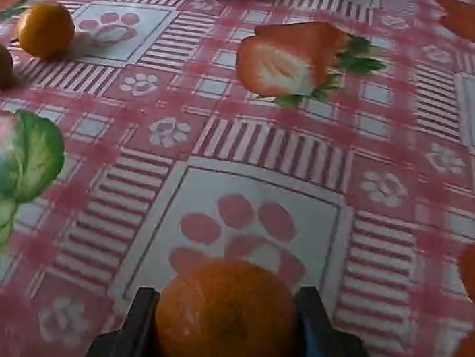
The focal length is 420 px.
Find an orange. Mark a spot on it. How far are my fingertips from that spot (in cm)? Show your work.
Where the fingertips would meet: at (228, 310), depth ≈ 12.9 cm
Orange: at (226, 318), depth ≈ 9.3 cm
Ahead = object depth - fingertip depth = 9.3 - 12.9 = -3.6 cm
Right of the fingertips ≈ -0.1 cm
Down from the fingertips ≈ -0.8 cm
Distance = √(ahead² + right² + down²) = √((-3.6)² + (-0.1)² + (-0.8)²) = 3.7 cm
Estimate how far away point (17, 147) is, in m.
0.178
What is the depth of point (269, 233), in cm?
14.9
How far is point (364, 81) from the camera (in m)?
0.205
